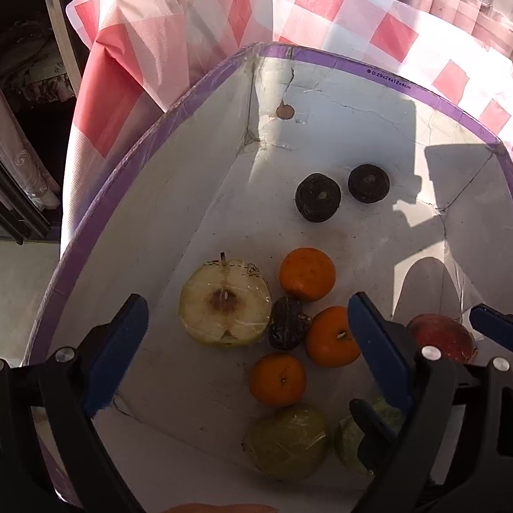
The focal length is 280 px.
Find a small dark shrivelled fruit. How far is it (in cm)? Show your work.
Location: (288, 324)
Opposite edges: (269, 320), (308, 328)
Size in the image = √((308 - 269)² + (328 - 320)²) = 40 px
Physical size ≈ 2.7 cm
Distance from the camera = focal length · physical size / size in the image = 280 · 2.7 / 40 = 18.9 cm
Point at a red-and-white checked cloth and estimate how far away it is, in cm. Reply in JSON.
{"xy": [385, 30], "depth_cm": 27.6}
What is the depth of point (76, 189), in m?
0.111
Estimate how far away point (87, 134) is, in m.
0.108
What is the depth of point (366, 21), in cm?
27.5
